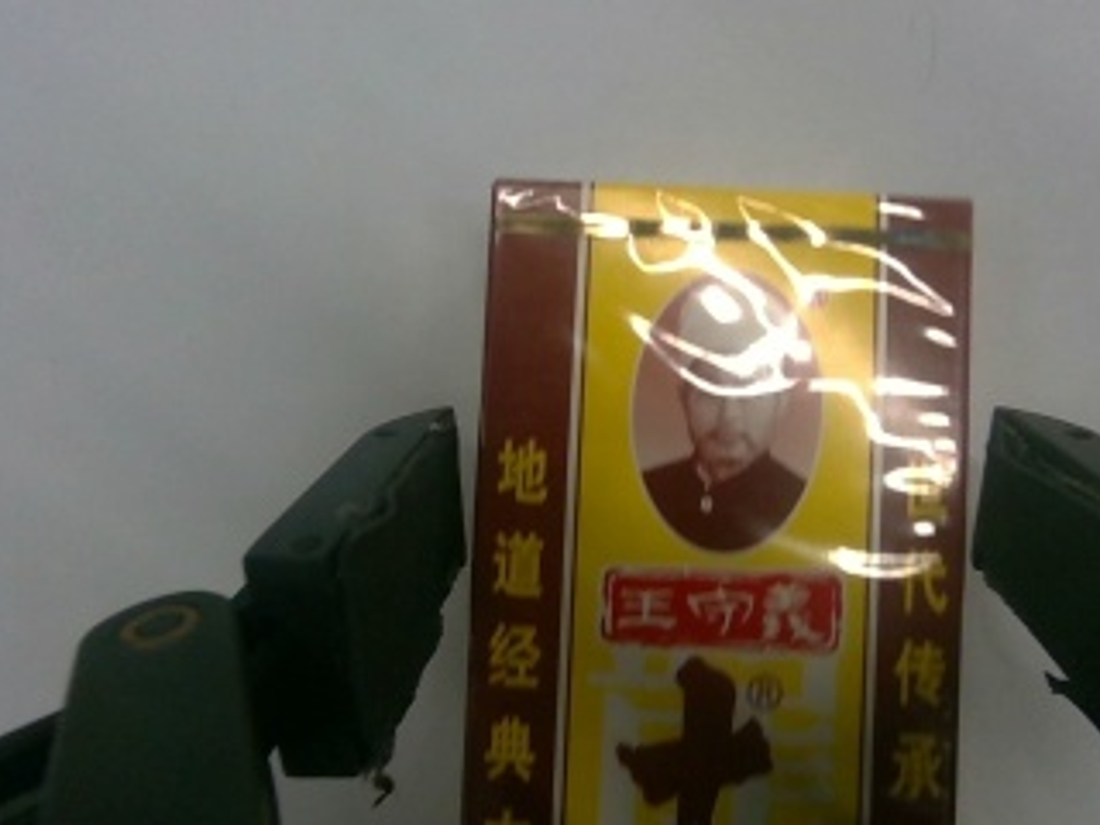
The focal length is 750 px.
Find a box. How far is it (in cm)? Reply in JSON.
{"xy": [720, 562], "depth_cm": 7.9}
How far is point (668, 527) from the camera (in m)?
0.079
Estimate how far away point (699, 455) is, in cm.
8.0
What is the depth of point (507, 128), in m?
0.116
